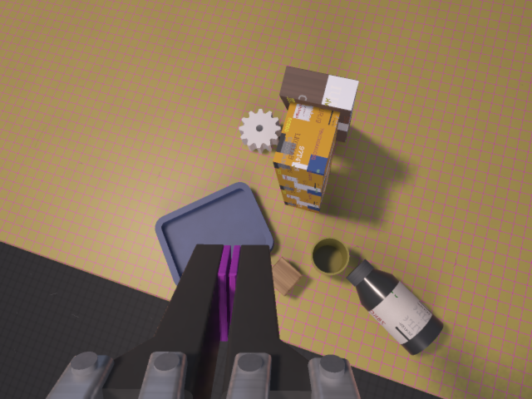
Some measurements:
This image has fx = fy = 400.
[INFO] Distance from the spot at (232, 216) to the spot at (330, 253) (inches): 5
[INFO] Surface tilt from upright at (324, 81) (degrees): 76
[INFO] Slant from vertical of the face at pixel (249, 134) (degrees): 89
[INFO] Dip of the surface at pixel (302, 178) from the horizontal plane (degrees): 90
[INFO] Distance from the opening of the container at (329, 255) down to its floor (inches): 2
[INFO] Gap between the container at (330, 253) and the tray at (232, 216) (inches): 2
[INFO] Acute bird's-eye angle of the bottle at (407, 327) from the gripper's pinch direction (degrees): 46
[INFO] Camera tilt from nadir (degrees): 15
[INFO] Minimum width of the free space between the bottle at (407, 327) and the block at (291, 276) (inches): 2
